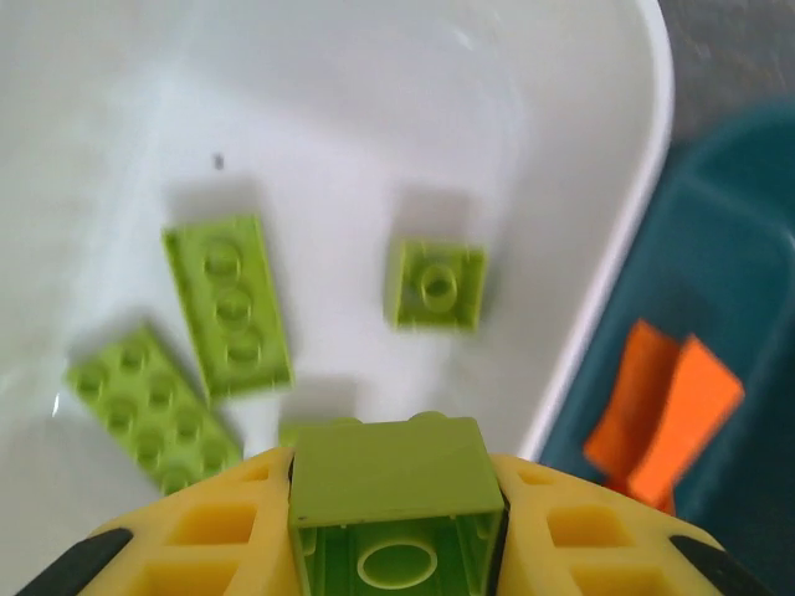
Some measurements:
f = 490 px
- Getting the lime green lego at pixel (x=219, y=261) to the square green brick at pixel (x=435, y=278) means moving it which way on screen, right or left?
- Right
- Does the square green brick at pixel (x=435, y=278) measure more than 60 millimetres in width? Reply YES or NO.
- NO
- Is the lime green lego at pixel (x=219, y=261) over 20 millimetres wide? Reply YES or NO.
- YES
